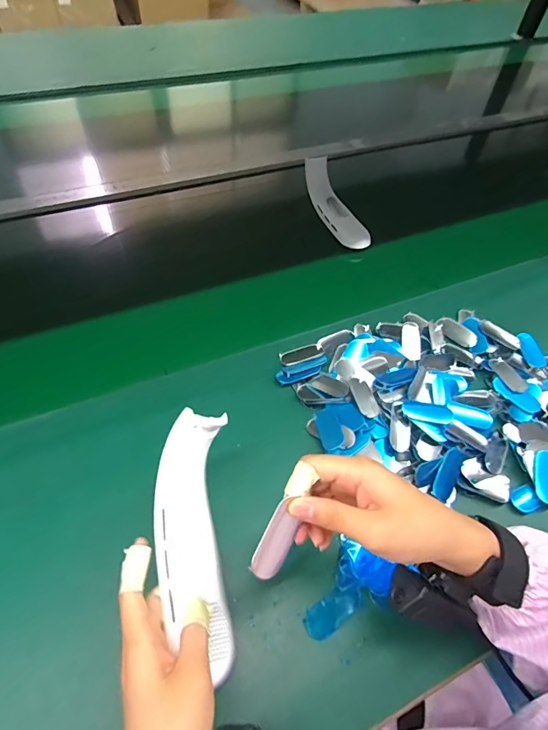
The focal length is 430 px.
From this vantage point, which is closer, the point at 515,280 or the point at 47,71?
the point at 515,280

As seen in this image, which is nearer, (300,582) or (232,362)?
(300,582)

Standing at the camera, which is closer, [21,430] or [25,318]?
[21,430]

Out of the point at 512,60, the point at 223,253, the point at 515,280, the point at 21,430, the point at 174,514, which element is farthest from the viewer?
the point at 512,60

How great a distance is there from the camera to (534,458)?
463mm

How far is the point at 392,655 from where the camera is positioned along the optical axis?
36.3cm

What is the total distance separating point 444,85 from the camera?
226.6 centimetres

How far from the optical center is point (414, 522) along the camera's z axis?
11.13 inches

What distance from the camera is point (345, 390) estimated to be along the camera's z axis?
503 millimetres

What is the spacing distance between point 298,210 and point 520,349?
0.41 m

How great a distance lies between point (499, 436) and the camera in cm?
49.1

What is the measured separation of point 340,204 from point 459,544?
0.61 meters

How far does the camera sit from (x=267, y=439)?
0.48 metres

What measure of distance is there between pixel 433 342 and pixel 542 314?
255 mm

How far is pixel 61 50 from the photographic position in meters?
1.73

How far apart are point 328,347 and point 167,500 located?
0.29 meters

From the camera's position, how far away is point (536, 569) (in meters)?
0.30

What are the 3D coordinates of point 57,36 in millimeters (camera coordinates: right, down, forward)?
(-870, -1325, 1716)

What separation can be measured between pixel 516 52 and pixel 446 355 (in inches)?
52.89

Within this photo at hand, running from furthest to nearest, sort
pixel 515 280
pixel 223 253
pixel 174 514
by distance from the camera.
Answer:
pixel 223 253
pixel 515 280
pixel 174 514

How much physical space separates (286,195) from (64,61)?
1.63 meters

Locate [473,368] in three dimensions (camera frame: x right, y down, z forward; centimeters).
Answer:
(25.6, 0.5, 54.7)

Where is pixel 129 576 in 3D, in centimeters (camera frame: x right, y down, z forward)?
(-10.7, 15.6, 31.5)
